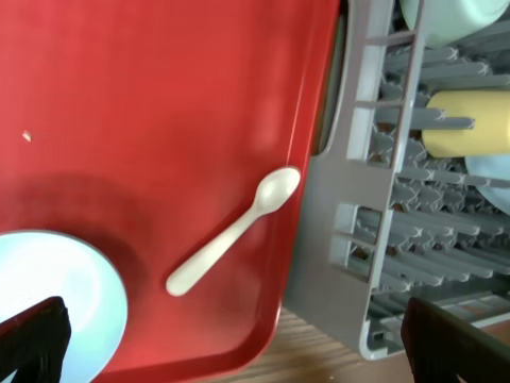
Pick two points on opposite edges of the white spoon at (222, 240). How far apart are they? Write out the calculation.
Actual size ≈ 15.9 cm
Opposite edges: (170, 294), (295, 168)
Apparent size = √((295 - 170)² + (294 - 168)²) = 177 px
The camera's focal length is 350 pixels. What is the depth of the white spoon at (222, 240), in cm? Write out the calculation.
Distance = focal length · actual size / apparent size = 350 · 15.9 / 177 = 31.4 cm
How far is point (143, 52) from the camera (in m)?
0.25
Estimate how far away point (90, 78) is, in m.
0.24
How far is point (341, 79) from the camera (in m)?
0.32
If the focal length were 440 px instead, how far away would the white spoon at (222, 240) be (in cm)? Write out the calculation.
Distance = focal length · actual size / apparent size = 440 · 15.9 / 177 = 39.5 cm
